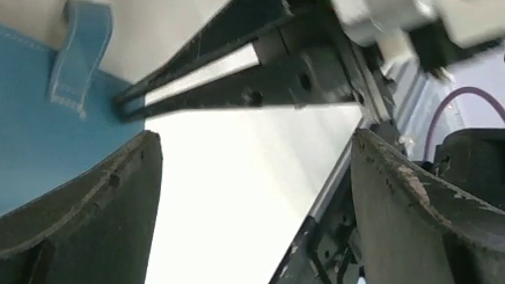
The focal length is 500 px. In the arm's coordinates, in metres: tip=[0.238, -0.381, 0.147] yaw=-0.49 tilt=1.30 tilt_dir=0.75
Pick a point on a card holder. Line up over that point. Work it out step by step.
Card holder: pixel (16, 123)
Spot straight below the gripper: (55, 166)
Offset right in the image: about -0.021 m
Offset up in the image: about 0.016 m
Image right, in the arm's axes = (cos(yaw), sin(yaw)) = (cos(-0.49), sin(-0.49)) = (0.882, -0.471)
Image up, in the arm's axes = (-sin(yaw), cos(yaw)) = (0.471, 0.882)
Move = offset right * image right + offset up * image up = -0.021 * (0.882, -0.471) + 0.016 * (0.471, 0.882) = (-0.011, 0.024) m
New position = tip + move = (0.238, -0.381) + (-0.011, 0.024) = (0.227, -0.357) m
Length of the move = sqrt((-0.011)^2 + 0.024^2) = 0.026 m
Already lined up (within 0.02 m)? 0.026 >= 0.02, so no
